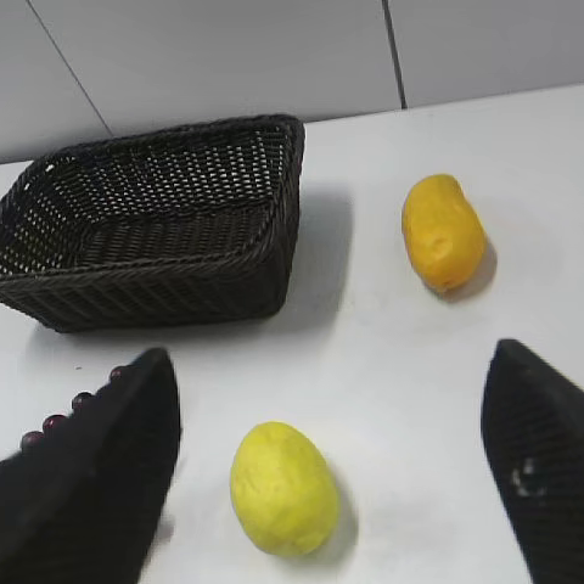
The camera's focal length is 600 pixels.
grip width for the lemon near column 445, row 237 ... 59 millimetres
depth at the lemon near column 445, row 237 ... 442 millimetres
